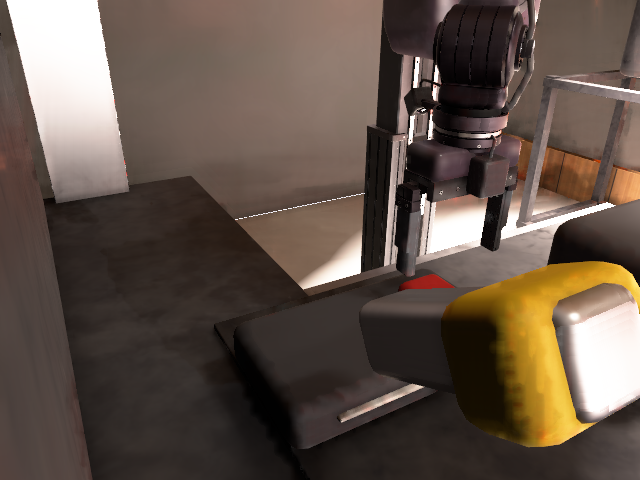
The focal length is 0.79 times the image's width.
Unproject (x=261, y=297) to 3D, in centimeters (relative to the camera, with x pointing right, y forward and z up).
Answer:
(-8.0, 69.2, -7.8)

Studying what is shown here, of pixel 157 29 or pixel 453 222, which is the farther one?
pixel 453 222

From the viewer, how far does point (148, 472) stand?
1.447ft

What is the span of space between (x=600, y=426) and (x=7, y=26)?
2512mm

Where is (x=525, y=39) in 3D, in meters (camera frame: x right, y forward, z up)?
(0.178, 0.439, 0.173)

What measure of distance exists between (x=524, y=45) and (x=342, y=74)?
2.66m

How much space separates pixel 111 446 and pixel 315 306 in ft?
0.77

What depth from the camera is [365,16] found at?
2900mm

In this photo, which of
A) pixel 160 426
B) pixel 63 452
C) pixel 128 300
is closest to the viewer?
pixel 63 452

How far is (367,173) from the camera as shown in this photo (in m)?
1.33

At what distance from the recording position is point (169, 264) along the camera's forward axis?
2.537 feet

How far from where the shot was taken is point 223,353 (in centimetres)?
58.5

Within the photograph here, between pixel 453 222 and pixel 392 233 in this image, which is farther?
pixel 453 222

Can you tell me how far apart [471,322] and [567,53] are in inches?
139.19

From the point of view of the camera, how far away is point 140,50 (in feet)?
7.88

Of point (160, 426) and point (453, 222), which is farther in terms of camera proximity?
point (453, 222)

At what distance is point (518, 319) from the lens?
0.21m

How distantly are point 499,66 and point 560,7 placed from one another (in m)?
3.32

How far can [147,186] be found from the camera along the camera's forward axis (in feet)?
3.53

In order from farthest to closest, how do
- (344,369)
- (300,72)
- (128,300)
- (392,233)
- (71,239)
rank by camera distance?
1. (300,72)
2. (392,233)
3. (71,239)
4. (128,300)
5. (344,369)

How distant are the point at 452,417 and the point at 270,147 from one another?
257.6 cm

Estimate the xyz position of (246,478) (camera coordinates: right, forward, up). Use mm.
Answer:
(-63, 436, -205)

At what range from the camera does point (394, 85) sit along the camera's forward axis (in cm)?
117.2
